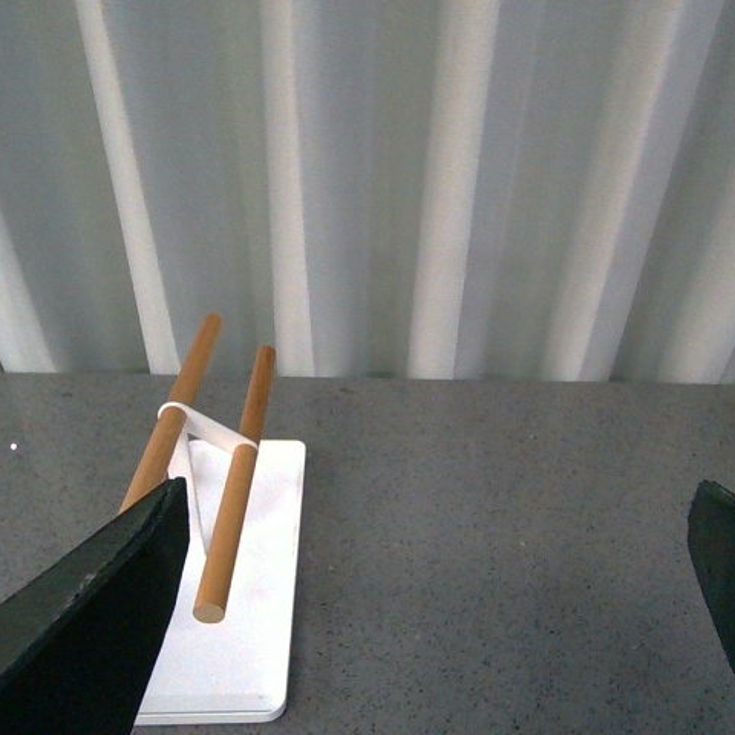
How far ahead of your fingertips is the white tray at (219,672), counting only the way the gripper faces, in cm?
15.3 centimetres
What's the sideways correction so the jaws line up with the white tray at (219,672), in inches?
left: 4.1 inches
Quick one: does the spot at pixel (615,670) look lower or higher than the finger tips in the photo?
lower
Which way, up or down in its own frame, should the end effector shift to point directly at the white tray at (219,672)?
down
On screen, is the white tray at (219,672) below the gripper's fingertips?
yes
